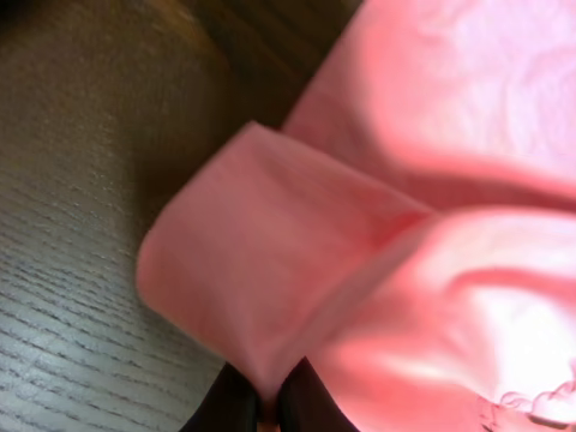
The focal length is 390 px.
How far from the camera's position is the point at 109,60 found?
14.7 centimetres

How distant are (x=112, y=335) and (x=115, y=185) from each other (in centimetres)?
6.0

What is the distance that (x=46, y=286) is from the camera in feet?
0.47

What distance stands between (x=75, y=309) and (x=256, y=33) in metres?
0.14

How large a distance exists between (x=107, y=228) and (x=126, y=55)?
68 mm

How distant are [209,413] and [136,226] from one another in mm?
109

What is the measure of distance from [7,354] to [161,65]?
0.13 m

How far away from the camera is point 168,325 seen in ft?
0.52

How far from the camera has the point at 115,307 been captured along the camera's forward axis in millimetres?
152

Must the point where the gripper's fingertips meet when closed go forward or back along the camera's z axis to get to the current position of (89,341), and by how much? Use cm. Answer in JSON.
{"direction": "forward", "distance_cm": 5.4}

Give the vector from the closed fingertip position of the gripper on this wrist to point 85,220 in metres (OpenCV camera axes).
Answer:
(-0.072, -0.032, 0.052)

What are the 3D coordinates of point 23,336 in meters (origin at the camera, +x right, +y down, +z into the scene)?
(-0.100, 0.046, 0.141)

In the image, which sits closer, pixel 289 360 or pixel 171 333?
pixel 289 360

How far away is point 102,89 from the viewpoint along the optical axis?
0.15 m

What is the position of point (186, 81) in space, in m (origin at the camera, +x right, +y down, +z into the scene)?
(-0.042, -0.055, 0.158)

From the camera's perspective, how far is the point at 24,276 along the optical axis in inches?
5.52

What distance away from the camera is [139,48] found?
0.495ft

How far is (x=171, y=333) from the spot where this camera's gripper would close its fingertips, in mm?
78

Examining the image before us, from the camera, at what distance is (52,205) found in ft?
0.47

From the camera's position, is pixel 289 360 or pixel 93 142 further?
pixel 93 142

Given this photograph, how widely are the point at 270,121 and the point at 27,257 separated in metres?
0.11

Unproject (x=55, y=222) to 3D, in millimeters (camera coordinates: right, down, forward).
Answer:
(-89, 2, 143)

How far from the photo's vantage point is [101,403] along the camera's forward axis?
0.15 m

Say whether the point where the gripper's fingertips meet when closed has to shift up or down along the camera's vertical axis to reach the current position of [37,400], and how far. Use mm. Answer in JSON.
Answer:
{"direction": "down", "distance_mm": 37}
